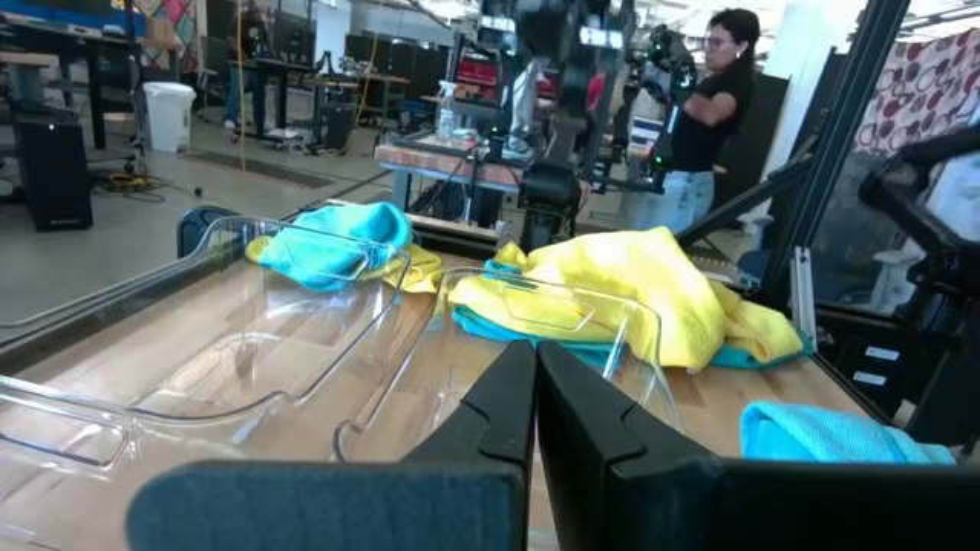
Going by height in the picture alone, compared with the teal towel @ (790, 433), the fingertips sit higher.
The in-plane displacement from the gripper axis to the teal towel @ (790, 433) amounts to 0.20 m to the right and 0.16 m down.
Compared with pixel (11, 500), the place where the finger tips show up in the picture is higher.
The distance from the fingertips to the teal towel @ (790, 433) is 0.32 m.
